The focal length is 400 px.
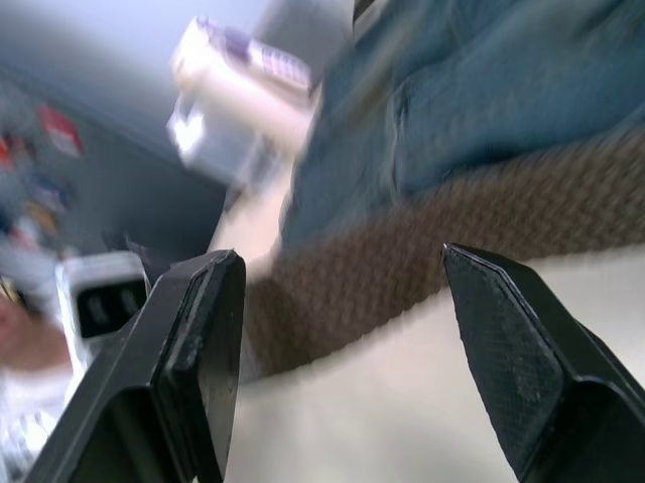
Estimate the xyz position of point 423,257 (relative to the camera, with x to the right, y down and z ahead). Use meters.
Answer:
(0.027, 0.005, 0.104)

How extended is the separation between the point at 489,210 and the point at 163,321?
3.26 inches

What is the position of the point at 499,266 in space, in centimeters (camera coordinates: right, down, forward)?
(3.5, 0.6, 7.7)

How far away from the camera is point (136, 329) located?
0.204 ft

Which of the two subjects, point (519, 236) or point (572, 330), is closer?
point (572, 330)

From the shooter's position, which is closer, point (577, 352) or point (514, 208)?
point (577, 352)

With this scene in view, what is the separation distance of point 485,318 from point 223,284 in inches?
2.01

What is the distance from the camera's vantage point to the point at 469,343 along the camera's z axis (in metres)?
0.089

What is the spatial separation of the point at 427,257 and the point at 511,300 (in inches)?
1.47

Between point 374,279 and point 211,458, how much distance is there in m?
0.057

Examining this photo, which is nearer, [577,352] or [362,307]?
[577,352]

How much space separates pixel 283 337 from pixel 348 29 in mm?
571

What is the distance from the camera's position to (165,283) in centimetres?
7.2

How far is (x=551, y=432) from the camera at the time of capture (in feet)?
0.194

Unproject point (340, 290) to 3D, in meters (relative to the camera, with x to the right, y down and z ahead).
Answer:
(0.005, 0.014, 0.104)

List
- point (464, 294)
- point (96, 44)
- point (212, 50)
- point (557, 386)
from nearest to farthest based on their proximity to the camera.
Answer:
point (557, 386), point (464, 294), point (212, 50), point (96, 44)

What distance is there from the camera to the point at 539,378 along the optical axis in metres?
0.061

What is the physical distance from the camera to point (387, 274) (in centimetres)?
10.4

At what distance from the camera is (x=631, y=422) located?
0.175ft

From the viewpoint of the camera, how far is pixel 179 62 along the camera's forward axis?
478 mm

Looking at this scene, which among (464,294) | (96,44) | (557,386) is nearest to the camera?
(557,386)

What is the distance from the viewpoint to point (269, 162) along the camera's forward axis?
62.5 centimetres

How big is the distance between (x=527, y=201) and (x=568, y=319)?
4.6 cm
